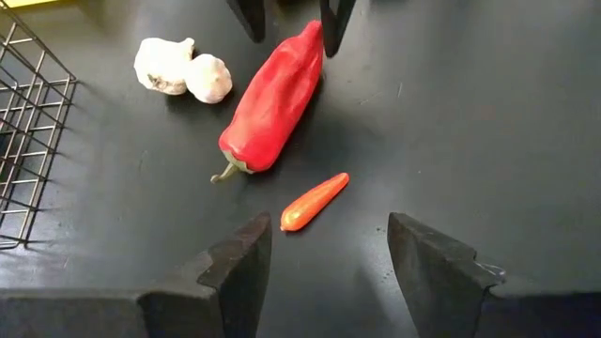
How far into the scene is the small orange-red chilli at 315,202, counting from the camera? In millimeters, please. A rough figure will do. About 197mm.
Give me the width of the small orange-red chilli at 315,202, please. In millimeters, please. A rough figure will do. About 15mm.
dist the small orange-red chilli at 315,202 to the black tabletop at 488,113? In millimeters, please. A rough figure will do. About 140mm.
length the small orange-red chilli at 315,202 please
In millimeters, please. A rough figure will do. About 57mm.
